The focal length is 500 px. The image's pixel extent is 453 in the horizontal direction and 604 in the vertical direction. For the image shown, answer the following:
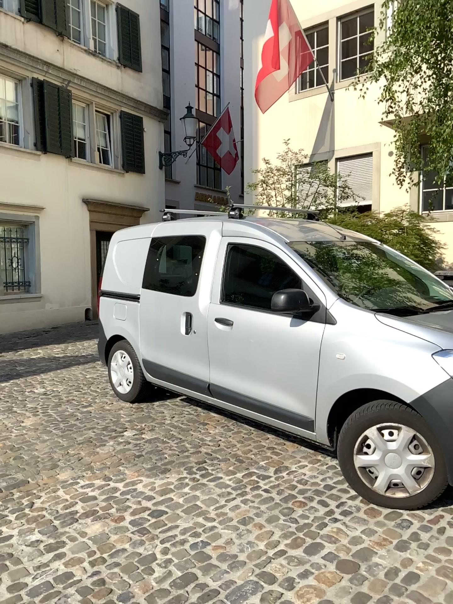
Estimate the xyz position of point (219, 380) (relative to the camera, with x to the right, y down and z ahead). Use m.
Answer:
(-0.06, 0.60, 3.77)

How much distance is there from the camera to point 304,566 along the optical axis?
2289 mm

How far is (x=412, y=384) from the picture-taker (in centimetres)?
260

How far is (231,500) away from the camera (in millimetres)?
2902

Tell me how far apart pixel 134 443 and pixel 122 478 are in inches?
22.9

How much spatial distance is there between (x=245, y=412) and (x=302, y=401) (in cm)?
96

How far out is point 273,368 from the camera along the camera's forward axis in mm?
3352

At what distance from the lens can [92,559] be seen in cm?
238

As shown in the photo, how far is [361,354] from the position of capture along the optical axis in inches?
112

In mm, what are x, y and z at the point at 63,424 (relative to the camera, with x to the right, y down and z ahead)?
(-1369, 1040, 4191)

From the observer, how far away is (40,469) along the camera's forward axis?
3336mm

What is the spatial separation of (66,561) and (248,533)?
0.89 m

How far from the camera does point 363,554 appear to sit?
2369 mm

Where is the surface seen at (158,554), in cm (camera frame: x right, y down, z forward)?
(-33, 122, 241)

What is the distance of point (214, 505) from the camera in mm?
2854

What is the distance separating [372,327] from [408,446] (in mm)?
668

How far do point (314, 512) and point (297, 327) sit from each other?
1.08 meters

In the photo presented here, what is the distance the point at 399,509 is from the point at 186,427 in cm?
186
